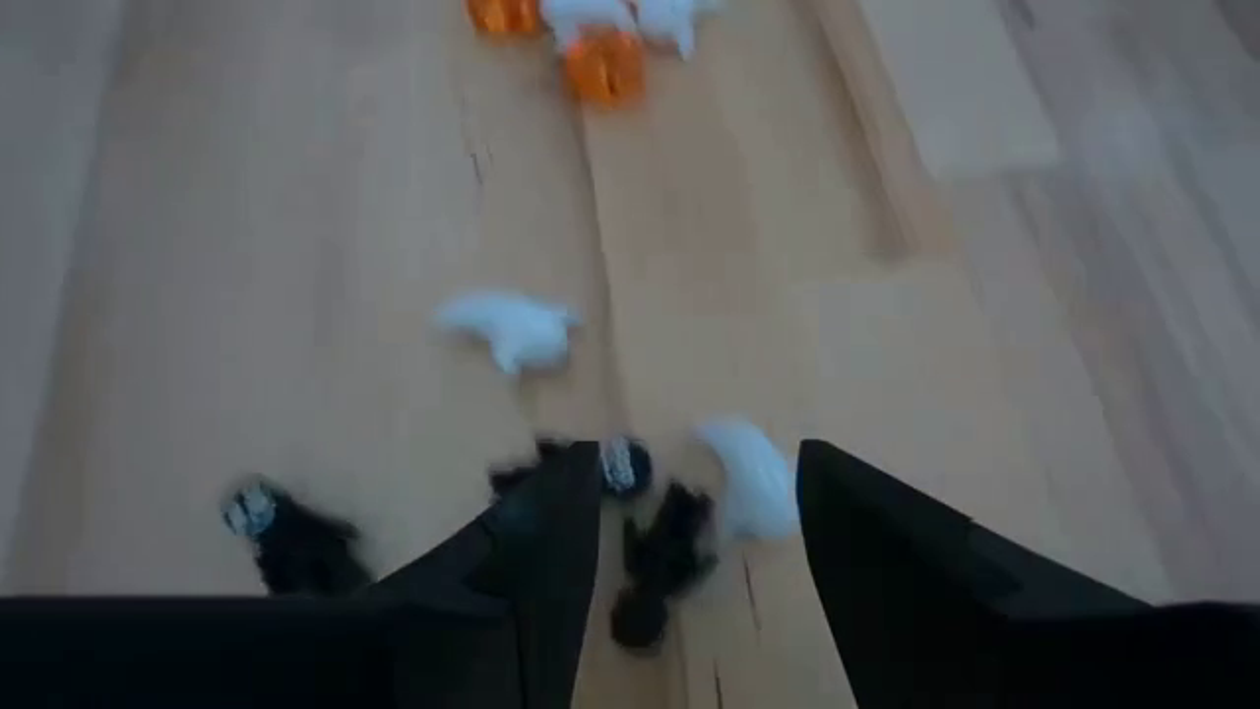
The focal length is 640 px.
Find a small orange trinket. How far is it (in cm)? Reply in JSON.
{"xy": [605, 56], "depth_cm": 18.6}
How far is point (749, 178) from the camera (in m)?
0.178
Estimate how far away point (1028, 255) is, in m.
0.169
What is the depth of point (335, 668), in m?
0.036
